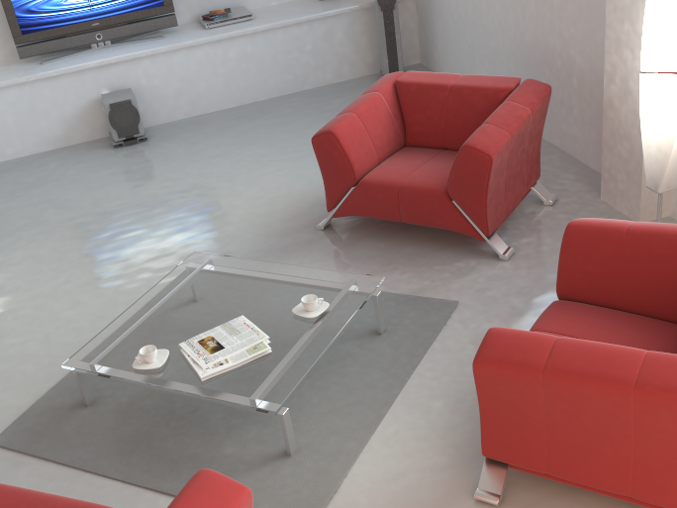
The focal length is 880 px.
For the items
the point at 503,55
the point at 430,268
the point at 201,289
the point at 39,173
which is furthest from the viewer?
the point at 39,173

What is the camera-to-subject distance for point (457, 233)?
5266 millimetres

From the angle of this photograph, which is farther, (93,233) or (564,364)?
(93,233)

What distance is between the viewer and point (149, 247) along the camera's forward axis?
18.6ft

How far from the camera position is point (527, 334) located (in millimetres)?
3088

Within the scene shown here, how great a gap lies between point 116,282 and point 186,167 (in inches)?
66.6

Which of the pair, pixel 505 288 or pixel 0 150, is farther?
pixel 0 150

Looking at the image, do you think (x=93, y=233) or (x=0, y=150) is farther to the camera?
(x=0, y=150)

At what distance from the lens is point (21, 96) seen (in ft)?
23.8

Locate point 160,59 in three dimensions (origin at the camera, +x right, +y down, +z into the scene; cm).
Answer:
(-149, -163, 750)

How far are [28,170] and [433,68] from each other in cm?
360

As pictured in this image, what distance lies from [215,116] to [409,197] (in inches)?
126

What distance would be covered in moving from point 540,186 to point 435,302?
131cm

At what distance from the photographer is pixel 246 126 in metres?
7.39

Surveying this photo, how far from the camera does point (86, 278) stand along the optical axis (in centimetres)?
539

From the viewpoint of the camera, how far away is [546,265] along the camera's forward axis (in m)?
4.80

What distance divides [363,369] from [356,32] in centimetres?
453

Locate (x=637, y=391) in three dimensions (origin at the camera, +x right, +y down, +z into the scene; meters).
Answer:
(0.96, 0.44, 2.79)

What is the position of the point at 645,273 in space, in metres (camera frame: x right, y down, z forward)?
(1.26, 0.08, 3.59)

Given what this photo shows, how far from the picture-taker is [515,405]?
3.14 m

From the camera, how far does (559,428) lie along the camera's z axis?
309 cm

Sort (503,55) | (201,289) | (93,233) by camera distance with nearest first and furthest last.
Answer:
(201,289), (93,233), (503,55)

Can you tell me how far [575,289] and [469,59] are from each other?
384 cm
